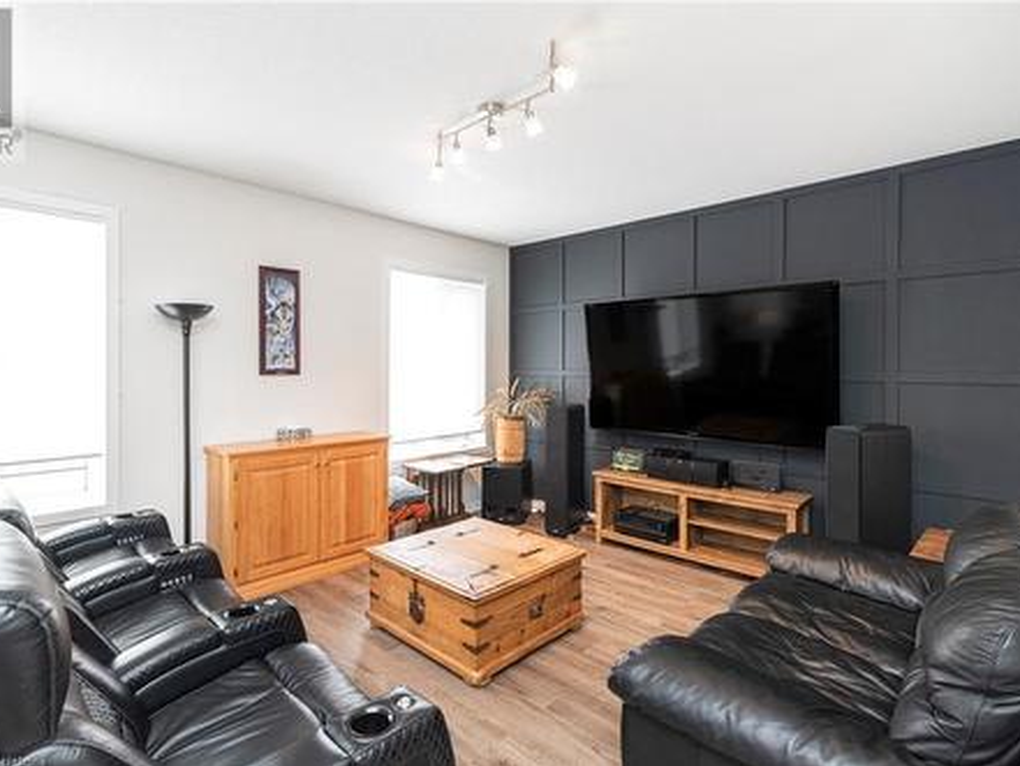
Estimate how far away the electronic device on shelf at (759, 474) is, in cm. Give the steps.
Endpoints: (729, 473), (782, 477)
Actual size ≈ 36.3 cm
Size in the image = √((782 − 729)² + (477 − 473)²) = 53 px
Focal length ≈ 540 px
Depth = focal length × actual size ÷ size in the image = 540 × 36.3 ÷ 53 = 369.8 cm
